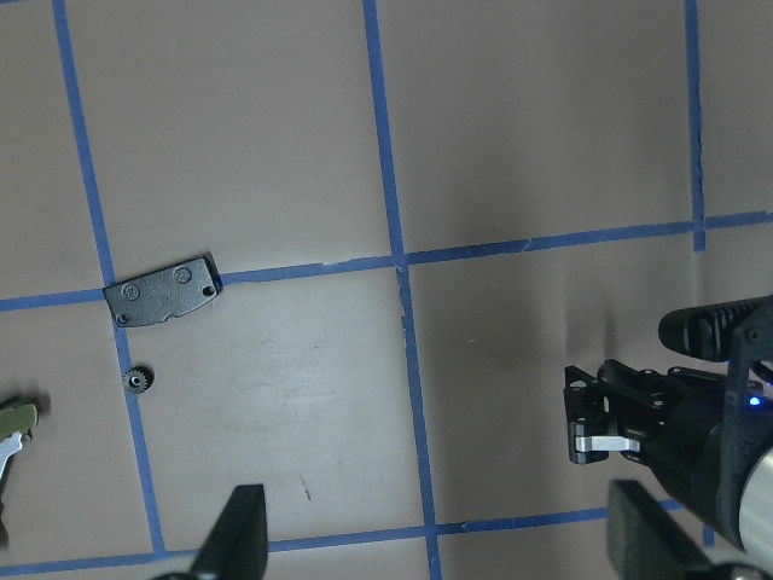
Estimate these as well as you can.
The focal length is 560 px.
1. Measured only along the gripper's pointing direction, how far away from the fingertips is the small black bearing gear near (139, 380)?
Roughly 30.2 cm
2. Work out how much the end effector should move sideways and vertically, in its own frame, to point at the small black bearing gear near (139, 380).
Left: 22.4 cm, down: 5.0 cm
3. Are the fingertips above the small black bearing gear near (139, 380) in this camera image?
No
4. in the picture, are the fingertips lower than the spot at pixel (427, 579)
No
